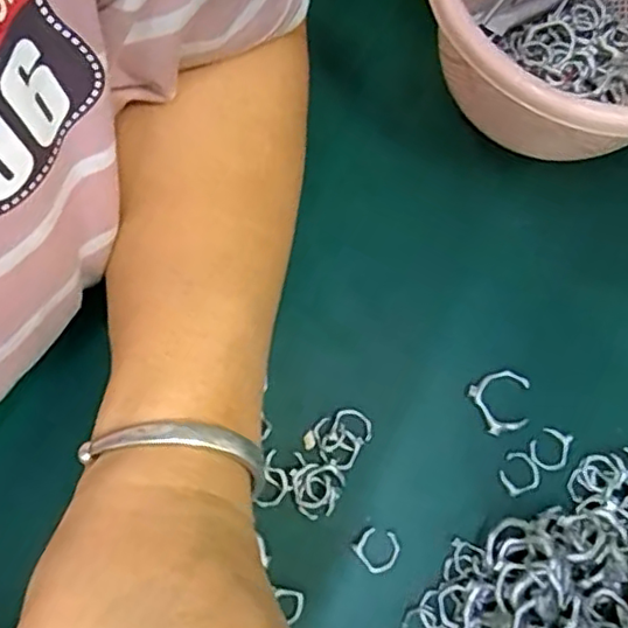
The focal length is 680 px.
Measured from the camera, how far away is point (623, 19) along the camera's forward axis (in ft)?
1.088

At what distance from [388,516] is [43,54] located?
21.7 centimetres

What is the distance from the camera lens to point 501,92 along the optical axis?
0.255 meters

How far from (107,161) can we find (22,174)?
1.29 inches

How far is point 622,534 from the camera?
0.908 feet

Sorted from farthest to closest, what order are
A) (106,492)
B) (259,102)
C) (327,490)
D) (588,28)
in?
(588,28)
(327,490)
(259,102)
(106,492)

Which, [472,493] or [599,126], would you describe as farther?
[472,493]

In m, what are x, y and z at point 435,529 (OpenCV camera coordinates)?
(0.052, 0.091, 0.292)

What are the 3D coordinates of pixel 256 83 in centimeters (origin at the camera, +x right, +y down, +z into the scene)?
(-2.0, -8.2, 24.0)

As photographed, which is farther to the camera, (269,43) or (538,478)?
(538,478)

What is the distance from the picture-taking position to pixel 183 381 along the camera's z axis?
7.90 inches

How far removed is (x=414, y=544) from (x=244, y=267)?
0.144m

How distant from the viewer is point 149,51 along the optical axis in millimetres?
203

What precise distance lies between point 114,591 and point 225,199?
12.5cm

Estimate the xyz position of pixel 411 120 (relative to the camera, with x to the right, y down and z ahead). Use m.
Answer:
(0.052, -0.103, 0.354)

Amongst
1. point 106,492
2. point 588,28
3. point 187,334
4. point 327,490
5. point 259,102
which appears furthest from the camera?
point 588,28

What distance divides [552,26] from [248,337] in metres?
0.239

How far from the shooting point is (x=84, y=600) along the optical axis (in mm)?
164

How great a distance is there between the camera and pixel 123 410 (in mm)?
197

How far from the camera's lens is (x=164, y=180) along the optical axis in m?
0.230

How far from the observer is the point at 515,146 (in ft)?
1.035

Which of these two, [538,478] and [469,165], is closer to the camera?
[538,478]
